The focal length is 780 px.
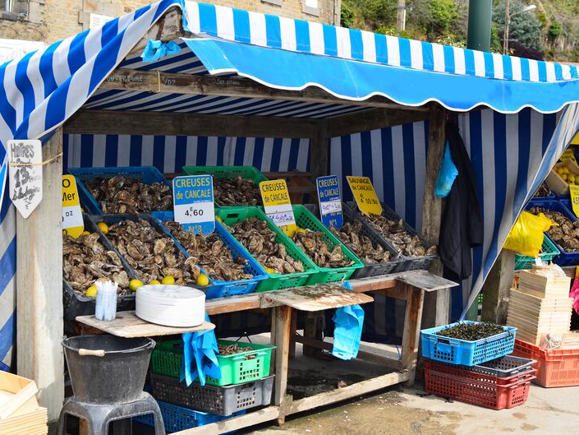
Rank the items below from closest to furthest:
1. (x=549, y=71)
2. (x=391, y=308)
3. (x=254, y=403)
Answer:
(x=254, y=403) < (x=549, y=71) < (x=391, y=308)

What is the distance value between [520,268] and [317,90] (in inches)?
138

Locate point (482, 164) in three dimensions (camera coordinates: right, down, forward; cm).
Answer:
(179, -49, 721)

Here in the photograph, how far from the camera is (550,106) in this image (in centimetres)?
620

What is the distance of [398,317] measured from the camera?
7.66m

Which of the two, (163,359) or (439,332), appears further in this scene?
(439,332)

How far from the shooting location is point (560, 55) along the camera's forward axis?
176ft

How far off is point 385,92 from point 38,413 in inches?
113

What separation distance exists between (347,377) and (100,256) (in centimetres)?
304

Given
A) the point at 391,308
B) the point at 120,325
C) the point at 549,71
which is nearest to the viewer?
the point at 120,325

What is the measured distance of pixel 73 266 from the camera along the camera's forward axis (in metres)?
4.98

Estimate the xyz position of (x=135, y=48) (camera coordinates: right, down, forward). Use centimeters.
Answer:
(-81, -89, 412)

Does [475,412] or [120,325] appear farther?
[475,412]

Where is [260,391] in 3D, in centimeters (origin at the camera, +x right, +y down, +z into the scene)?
(-20, 120, 540)

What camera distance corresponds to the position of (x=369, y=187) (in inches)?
297

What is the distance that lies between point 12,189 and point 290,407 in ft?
8.26

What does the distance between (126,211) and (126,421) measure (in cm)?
158

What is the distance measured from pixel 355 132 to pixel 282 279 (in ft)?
7.55

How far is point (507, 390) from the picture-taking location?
6253 mm

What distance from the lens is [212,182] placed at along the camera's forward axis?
623 centimetres

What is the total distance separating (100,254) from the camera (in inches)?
203

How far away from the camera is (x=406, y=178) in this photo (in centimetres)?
747

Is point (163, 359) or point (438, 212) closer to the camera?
point (163, 359)
